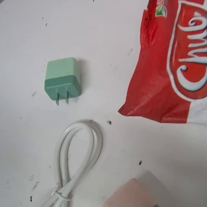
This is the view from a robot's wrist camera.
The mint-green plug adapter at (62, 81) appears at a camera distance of 25.3 cm.
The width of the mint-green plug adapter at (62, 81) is 4.5 cm.
